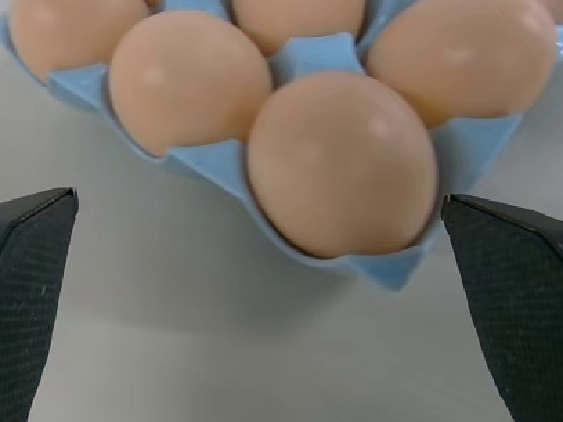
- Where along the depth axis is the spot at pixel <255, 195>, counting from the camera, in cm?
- 11.9 centimeters
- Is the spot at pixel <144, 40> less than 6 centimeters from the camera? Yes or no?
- no
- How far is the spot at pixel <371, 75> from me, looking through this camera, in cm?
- 14.4 centimeters
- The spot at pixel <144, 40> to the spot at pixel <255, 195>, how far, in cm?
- 4.7 centimeters
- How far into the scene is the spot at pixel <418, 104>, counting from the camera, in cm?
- 13.5 centimeters
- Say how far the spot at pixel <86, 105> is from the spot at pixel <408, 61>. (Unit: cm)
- 8.3 centimeters
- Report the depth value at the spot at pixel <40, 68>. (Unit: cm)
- 15.1 centimeters
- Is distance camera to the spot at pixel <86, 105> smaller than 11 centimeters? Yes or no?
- no
